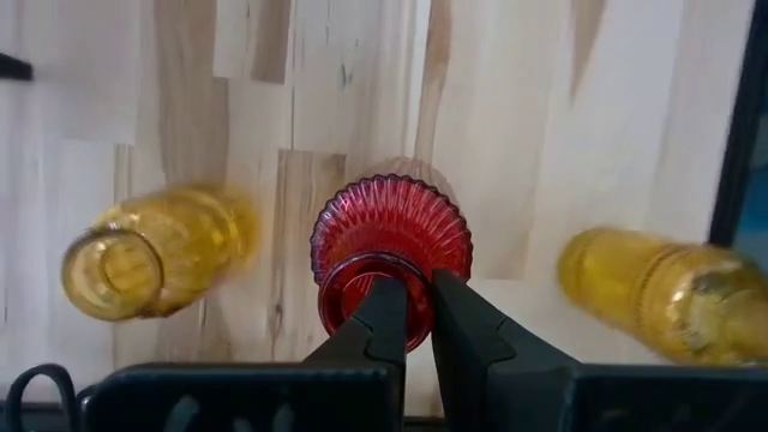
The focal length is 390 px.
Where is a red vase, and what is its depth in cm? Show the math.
Pixel: (390, 233)
Edge pixels: (313, 234), (469, 268)
Size in pixels = √((469 − 313)² + (268 − 234)²) = 160 px
Actual size ≈ 5.5 cm
Distance from the camera = focal length × actual size ÷ size in pixels = 390 × 5.5 ÷ 160 = 13.4 cm
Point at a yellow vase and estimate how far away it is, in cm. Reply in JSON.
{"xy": [166, 244], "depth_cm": 15.7}
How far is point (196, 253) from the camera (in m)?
0.168
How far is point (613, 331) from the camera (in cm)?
29.0
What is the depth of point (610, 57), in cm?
26.5
